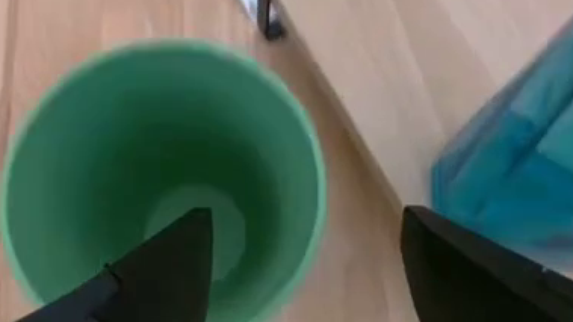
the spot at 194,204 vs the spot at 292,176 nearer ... The spot at 292,176.
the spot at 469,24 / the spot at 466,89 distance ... 3.5 cm.
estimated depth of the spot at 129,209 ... 21.4 cm.
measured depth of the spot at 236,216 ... 24.3 cm.
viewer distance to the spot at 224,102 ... 16.3 cm.
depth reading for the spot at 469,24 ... 23.8 cm.
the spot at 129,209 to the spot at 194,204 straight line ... 3.8 cm.
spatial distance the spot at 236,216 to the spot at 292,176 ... 9.1 cm.
